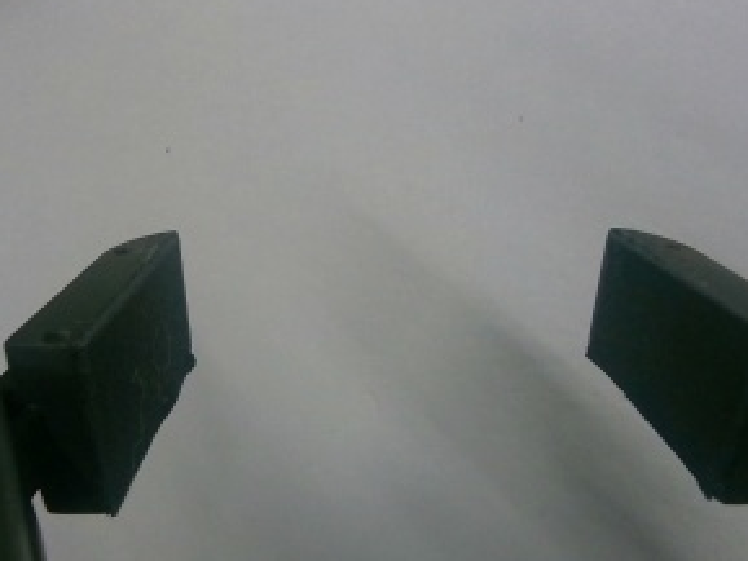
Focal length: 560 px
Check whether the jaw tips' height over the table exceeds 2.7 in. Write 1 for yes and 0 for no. 0
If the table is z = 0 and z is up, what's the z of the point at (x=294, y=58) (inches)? 0.0 in
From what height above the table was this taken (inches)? 5.3 in
